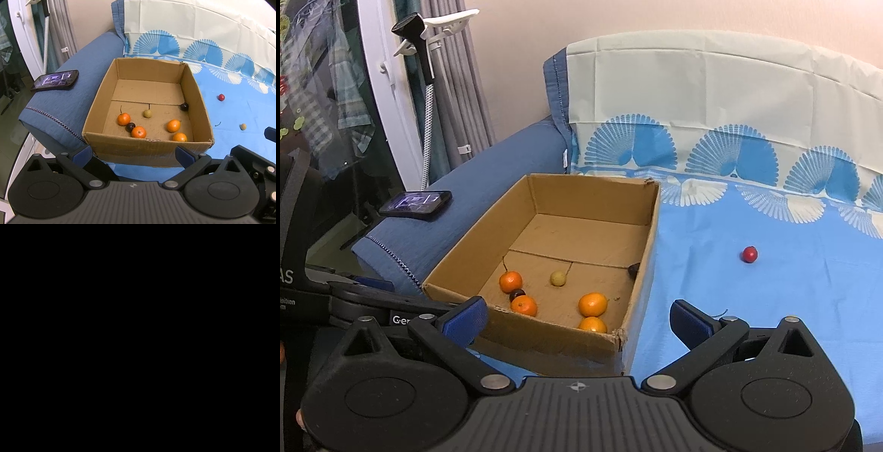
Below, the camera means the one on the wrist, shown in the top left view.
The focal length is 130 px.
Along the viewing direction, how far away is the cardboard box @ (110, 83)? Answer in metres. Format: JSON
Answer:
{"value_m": 0.422}
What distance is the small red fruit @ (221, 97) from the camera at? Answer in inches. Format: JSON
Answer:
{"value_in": 18.3}
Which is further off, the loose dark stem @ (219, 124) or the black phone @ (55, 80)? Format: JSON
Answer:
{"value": "loose dark stem"}
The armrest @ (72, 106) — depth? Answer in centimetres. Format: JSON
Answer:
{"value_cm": 29.2}
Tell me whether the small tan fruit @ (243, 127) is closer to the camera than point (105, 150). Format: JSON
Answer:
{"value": false}
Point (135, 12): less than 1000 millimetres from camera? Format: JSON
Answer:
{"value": true}
